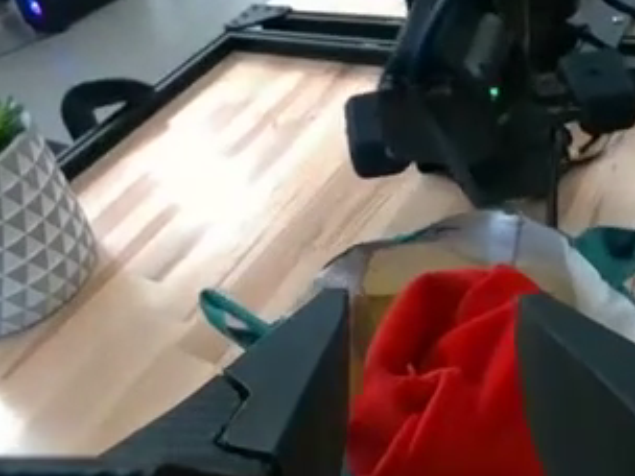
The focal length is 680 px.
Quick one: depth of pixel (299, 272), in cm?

Its depth is about 50.3 cm.

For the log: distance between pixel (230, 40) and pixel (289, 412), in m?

My estimate is 0.786 m.

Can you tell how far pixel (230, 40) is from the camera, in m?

Maybe 0.805 m.

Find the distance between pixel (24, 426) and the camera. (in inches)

That's 17.8 in.

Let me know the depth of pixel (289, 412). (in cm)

Its depth is about 6.7 cm.

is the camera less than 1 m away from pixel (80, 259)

Yes

